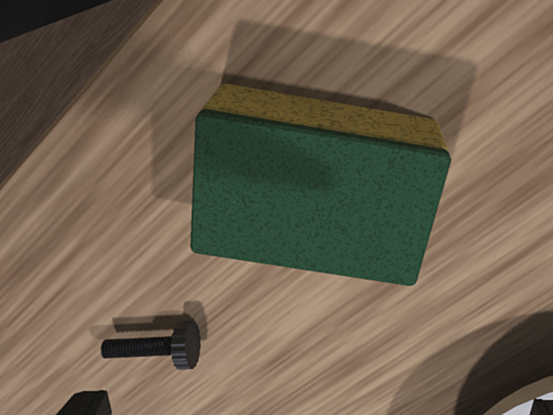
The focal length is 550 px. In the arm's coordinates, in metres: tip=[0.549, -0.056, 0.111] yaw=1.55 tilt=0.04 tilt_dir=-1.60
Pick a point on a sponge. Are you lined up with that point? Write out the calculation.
Sponge: at (315, 185)
Spot straight below the gripper: (337, 212)
Offset right in the picture: about -0.009 m
Offset up in the picture: about 0.011 m
Picture right, in the arm's axes = (cos(yaw), sin(yaw)) = (cos(1.55), sin(1.55)) = (0.021, 1.000)
Picture up, in the arm's axes = (-sin(yaw), cos(yaw)) = (-1.000, 0.021)
Move = offset right * picture right + offset up * picture up = -0.009 * (0.021, 1.000) + 0.011 * (-1.000, 0.021) = (-0.011, -0.009) m
New position = tip + move = (0.549, -0.056) + (-0.011, -0.009) = (0.538, -0.065) m
Distance to move = sqrt((-0.011)^2 + (-0.009)^2) = 0.014 m
Lined up (within 0.02 m)? 0.014 < 0.02, so yes
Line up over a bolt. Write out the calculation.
Bolt: at (174, 345)
Spot straight below the gripper: (337, 212)
Offset right in the picture: about -0.078 m
Offset up in the picture: about -0.090 m
Picture right, in the arm's axes = (cos(yaw), sin(yaw)) = (cos(1.55), sin(1.55)) = (0.021, 1.000)
Picture up, in the arm's axes = (-sin(yaw), cos(yaw)) = (-1.000, 0.021)
Move = offset right * picture right + offset up * picture up = -0.078 * (0.021, 1.000) + (-0.090) * (-1.000, 0.021) = (0.088, -0.080) m
New position = tip + move = (0.549, -0.056) + (0.088, -0.080) = (0.637, -0.136) m
Distance to move = sqrt(0.088^2 + (-0.080)^2) = 0.119 m
Lined up to begin with (within 0.02 m)? 0.119 >= 0.02, so no
